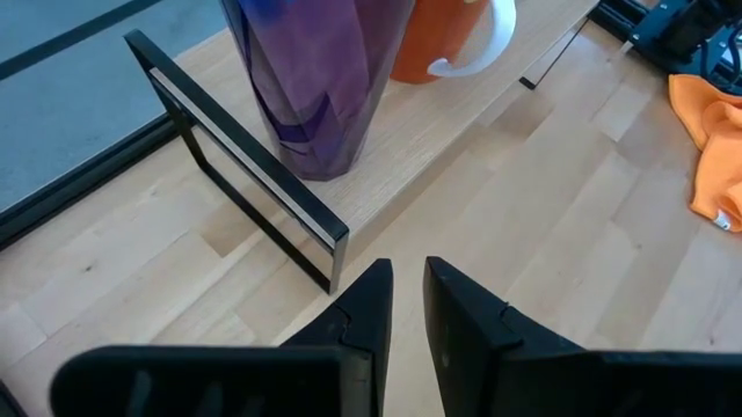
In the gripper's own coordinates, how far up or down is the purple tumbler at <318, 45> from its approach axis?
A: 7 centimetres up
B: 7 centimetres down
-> A
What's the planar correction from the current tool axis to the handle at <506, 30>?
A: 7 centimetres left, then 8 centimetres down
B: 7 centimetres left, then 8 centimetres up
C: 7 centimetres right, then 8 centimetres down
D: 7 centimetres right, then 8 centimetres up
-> D
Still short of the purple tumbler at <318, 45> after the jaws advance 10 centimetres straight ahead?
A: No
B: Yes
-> A
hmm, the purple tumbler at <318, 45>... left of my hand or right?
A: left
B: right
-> A
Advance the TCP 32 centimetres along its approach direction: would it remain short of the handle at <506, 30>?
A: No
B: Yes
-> A
